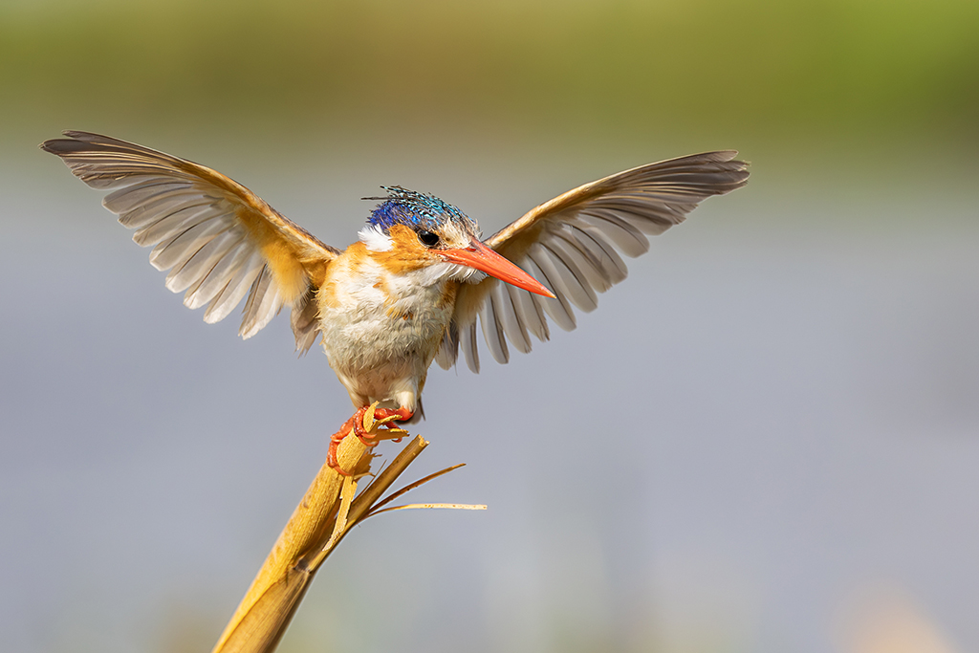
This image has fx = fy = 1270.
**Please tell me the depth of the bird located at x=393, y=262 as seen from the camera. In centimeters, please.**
It's roughly 28.2 centimeters from the lens.

